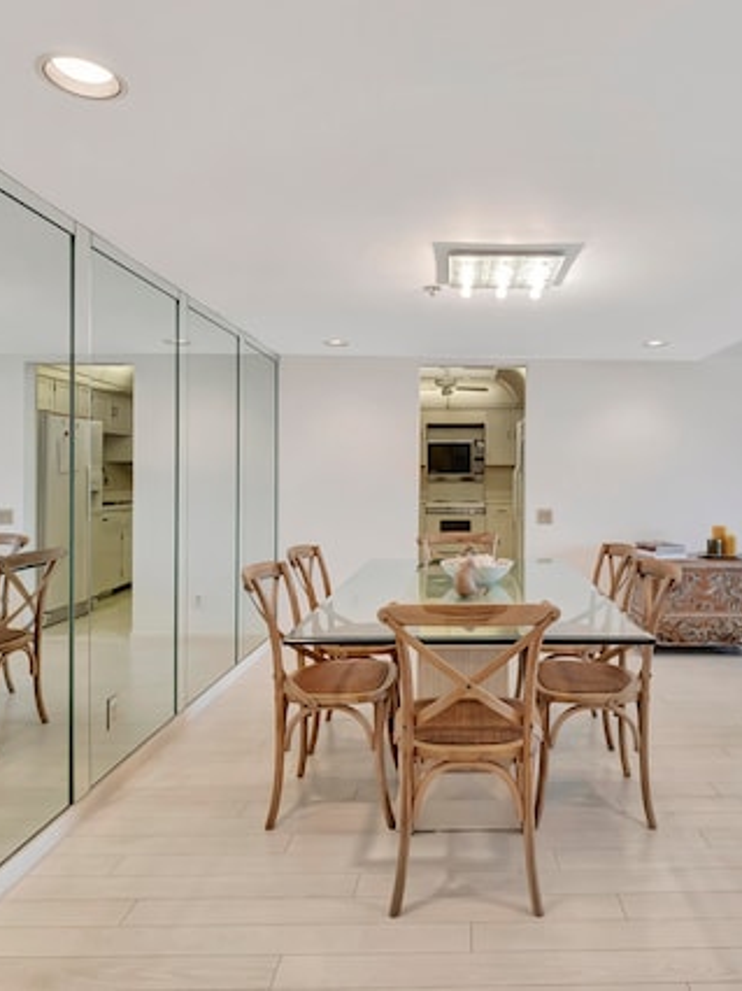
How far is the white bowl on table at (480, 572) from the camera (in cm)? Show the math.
Edges: (440, 567), (514, 563)
Real size ≈ 34.5 cm
Size in the image = √((514 − 440)² + (567 − 563)²) = 74 px
Focal length ≈ 680 px
Depth = focal length × real size ÷ size in the image = 680 × 34.5 ÷ 74 = 317.0 cm
